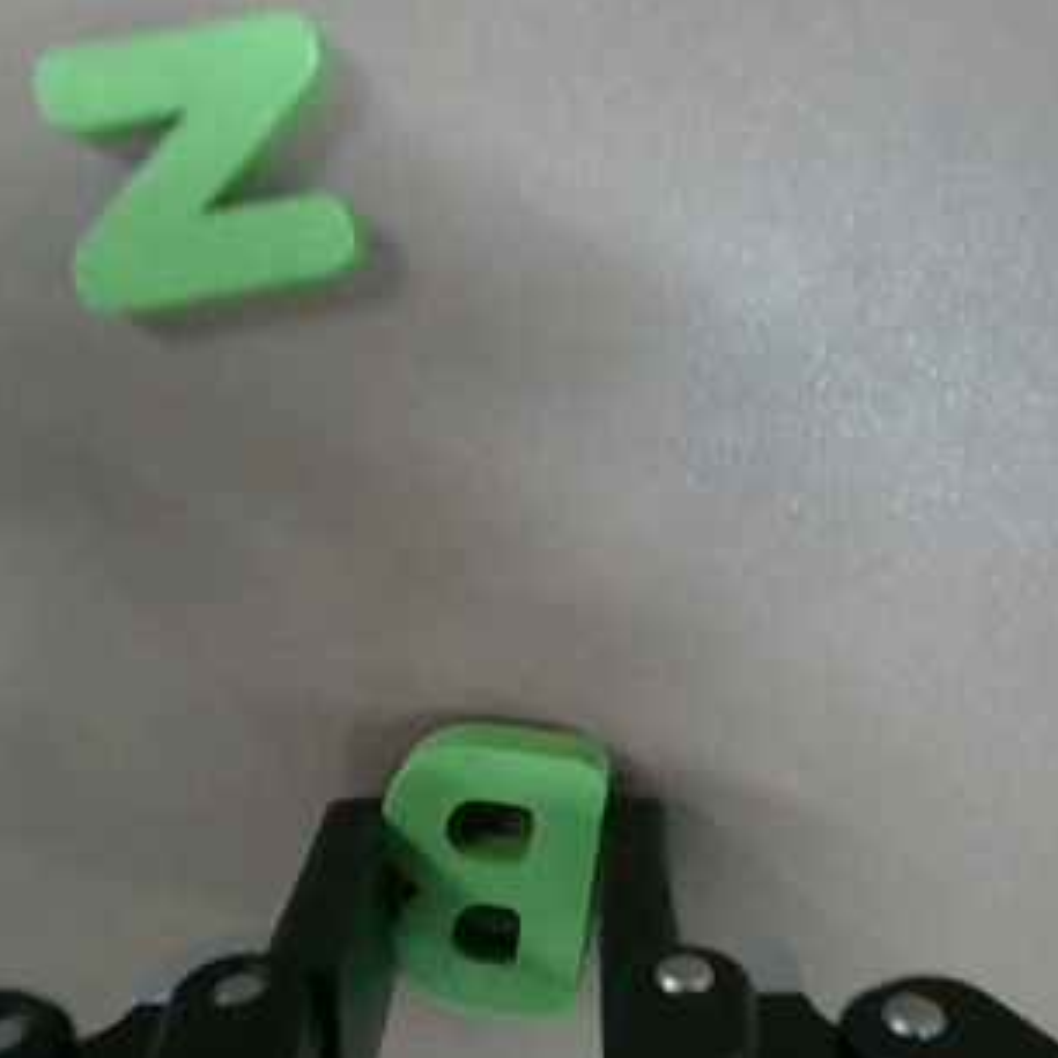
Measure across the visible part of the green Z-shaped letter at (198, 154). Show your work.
Actual span ≈ 3.0 cm
Endpoints: (173, 29), (227, 298)
Span in the image = √((227 - 173)² + (298 - 29)²) = 274 px
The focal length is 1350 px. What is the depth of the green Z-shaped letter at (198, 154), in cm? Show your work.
Distance = focal length · actual span / span in the image = 1350 · 3.0 / 274 = 14.8 cm
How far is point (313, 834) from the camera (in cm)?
15.8
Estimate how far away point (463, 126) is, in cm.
15.5
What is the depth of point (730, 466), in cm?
15.8
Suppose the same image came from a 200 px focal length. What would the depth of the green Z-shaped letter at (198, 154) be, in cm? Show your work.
Distance = focal length · actual span / span in the image = 200 · 3.0 / 274 = 2.2 cm
